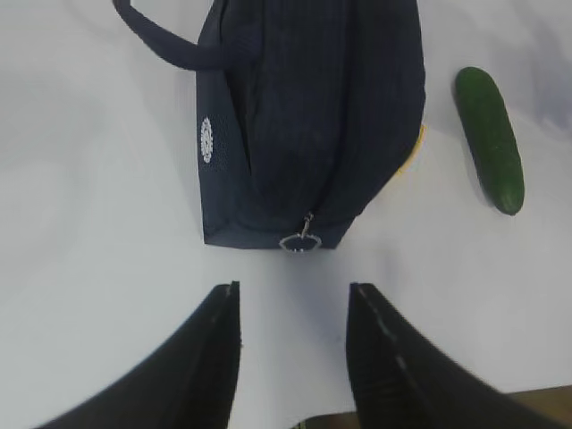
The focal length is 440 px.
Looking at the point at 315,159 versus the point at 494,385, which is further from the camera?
the point at 494,385

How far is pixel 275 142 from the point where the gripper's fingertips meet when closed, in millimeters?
129

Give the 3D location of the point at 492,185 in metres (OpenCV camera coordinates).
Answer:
(0.212, -0.015, 0.455)

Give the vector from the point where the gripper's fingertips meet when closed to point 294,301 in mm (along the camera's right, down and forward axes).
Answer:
(5, 58, 268)

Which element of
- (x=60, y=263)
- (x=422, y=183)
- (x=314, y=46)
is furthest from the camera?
(x=422, y=183)

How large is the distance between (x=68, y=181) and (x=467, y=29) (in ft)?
1.585

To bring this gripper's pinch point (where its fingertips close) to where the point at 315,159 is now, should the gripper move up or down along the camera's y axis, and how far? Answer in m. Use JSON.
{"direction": "up", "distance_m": 0.054}

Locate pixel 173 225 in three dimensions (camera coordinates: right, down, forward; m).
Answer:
(-0.097, 0.022, 0.381)

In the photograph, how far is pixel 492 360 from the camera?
0.418m

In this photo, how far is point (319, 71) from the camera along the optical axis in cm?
21.6

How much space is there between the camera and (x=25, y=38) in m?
0.397

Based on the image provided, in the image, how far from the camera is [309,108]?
22.2 centimetres

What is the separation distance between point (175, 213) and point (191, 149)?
62mm

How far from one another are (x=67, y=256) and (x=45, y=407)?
10.9 centimetres

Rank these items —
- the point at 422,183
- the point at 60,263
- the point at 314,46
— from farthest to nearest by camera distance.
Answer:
the point at 422,183
the point at 60,263
the point at 314,46

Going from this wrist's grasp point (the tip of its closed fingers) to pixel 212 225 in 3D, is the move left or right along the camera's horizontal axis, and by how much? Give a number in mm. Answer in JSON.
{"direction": "left", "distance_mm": 60}

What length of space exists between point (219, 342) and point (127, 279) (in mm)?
293

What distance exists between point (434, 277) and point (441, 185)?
0.323 feet

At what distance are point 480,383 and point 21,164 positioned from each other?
1.271 ft

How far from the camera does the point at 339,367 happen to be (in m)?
0.381

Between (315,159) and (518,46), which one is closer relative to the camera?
(315,159)

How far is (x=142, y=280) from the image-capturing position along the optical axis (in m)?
0.361

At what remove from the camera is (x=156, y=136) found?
0.401m

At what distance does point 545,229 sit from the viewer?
0.481m

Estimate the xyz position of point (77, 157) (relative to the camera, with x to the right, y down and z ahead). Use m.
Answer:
(-0.178, -0.036, 0.377)

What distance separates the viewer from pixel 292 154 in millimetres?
235

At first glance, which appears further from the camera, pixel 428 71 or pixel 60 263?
pixel 428 71
